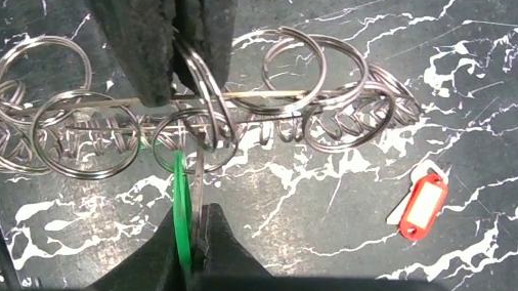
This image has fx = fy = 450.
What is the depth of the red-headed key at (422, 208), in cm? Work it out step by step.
Actual size ≈ 4.9 cm
Opposite edges: (410, 238), (437, 174)
Size in the image = √((437 − 410)² + (238 − 174)²) = 69 px
Distance = focal length × actual size ÷ size in the image = 450 × 4.9 ÷ 69 = 32.0 cm
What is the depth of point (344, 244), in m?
0.310
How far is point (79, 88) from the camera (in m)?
0.290
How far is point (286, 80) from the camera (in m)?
0.303
